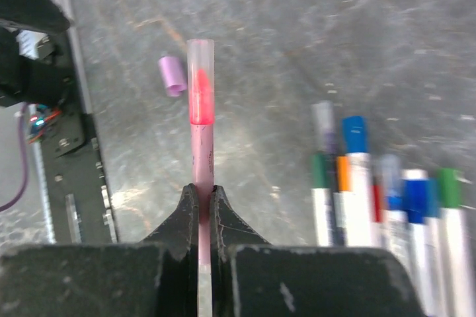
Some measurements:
Whats the length of the blue cap located at x=354, y=122
Answer in a sentence.
Answer: In real life, the blue cap located at x=354, y=122 is about 3.0 centimetres long.
Check which of the blue cap located at x=354, y=122 and the wider purple cap located at x=172, y=74 is farther from the camera. Answer in a sentence.
Answer: Out of the blue cap located at x=354, y=122 and the wider purple cap located at x=172, y=74, the one further from the camera is the wider purple cap.
From this vantage point, how far off is the pink pen located at x=199, y=46? Answer in a sentence.
Answer: The camera is separated from the pink pen located at x=199, y=46 by 12.9 centimetres.
